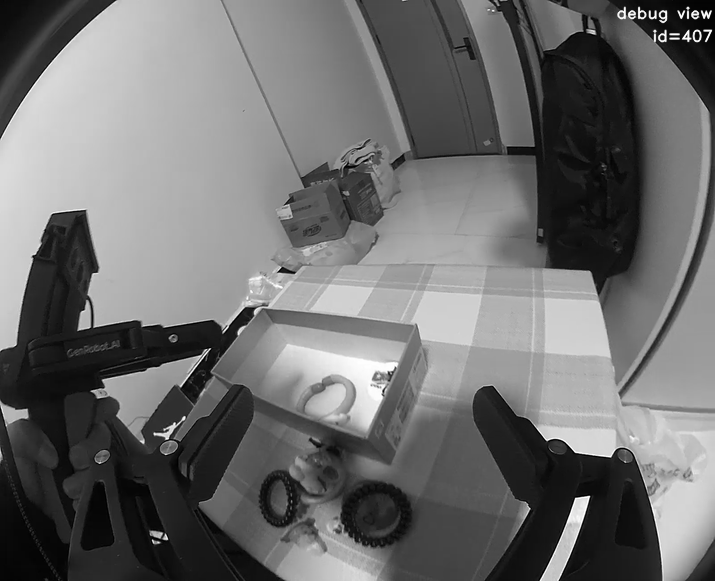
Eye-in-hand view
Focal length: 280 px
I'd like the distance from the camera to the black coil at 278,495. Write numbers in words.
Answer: nineteen centimetres
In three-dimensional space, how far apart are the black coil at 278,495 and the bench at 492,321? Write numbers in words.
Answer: twenty-six centimetres
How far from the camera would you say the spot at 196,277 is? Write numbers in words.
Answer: ninety-three centimetres
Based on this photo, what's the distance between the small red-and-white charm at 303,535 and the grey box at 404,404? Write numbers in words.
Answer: thirteen centimetres
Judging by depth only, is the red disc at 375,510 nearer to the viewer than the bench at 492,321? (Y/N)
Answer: Y
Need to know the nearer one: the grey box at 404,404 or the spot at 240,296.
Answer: the grey box at 404,404
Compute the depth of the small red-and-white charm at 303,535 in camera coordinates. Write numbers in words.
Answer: fifteen centimetres
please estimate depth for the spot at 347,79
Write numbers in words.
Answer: one hundred forty-six centimetres
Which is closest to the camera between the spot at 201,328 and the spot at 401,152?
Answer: the spot at 201,328
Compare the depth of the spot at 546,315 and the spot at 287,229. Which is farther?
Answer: the spot at 287,229
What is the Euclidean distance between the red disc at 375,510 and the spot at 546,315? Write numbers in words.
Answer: twenty-four centimetres
